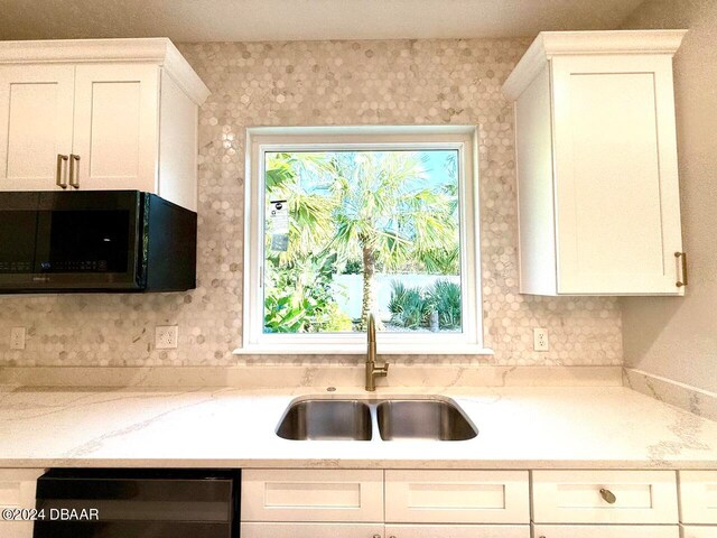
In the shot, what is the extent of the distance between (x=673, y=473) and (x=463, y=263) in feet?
3.52

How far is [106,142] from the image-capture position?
4.51 feet

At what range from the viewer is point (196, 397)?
1.51 meters

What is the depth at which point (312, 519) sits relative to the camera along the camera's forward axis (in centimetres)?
100

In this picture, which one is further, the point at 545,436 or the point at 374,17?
the point at 374,17

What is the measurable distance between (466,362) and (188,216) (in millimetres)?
1446

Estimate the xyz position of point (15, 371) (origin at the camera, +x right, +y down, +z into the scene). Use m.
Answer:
(-1.59, 0.47, 1.64)

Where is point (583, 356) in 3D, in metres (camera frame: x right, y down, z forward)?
(1.04, 0.41, 1.64)

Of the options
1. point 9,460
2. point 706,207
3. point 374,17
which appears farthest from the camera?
point 374,17

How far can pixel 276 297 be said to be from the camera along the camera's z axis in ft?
6.00

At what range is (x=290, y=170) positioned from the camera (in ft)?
6.10

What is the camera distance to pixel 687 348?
1.33m

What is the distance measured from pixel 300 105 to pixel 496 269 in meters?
1.23

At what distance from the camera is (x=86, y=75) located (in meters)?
1.39

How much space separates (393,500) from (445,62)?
1836mm

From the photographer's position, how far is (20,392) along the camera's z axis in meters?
1.54

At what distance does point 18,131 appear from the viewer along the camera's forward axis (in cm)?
138

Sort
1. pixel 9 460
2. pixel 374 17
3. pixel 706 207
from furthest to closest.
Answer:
pixel 374 17 > pixel 706 207 > pixel 9 460

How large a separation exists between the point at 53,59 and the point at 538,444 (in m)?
2.22

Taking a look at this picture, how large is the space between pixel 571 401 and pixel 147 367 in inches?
73.3

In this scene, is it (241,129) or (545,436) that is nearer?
(545,436)

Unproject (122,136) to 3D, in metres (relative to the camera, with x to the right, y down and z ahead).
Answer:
(-0.91, -0.51, 1.37)

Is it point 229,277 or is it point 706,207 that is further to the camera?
point 229,277
